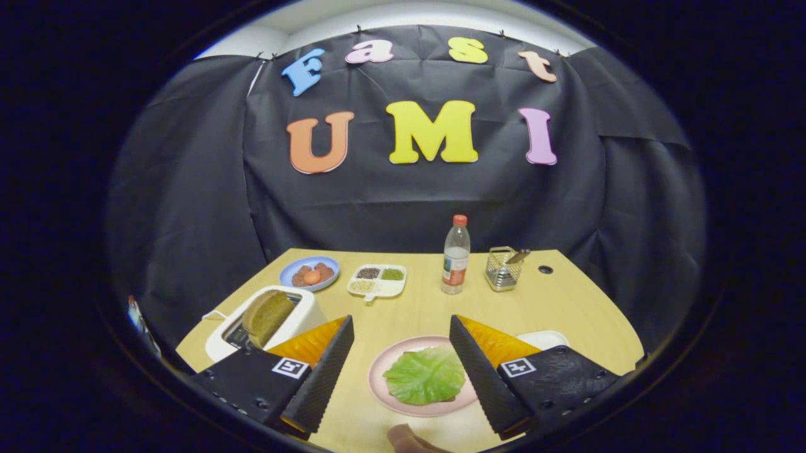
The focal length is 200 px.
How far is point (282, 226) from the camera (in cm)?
85.7
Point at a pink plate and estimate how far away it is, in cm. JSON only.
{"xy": [385, 362], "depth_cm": 28.5}
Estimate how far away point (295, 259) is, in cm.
70.3
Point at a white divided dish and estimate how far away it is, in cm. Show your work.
Position in the image: (376, 280)
Opposite edges: (347, 283), (405, 283)
Span in pixels = 405 − 347 = 58 px
Physical span ≈ 16.6 cm
Distance = focal length × physical span / span in pixels = 200 × 16.6 / 58 = 57.2 cm
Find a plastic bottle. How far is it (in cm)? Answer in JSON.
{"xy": [454, 256], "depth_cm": 47.1}
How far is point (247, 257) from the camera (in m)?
0.75
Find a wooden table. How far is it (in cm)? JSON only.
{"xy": [415, 311], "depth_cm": 45.3}
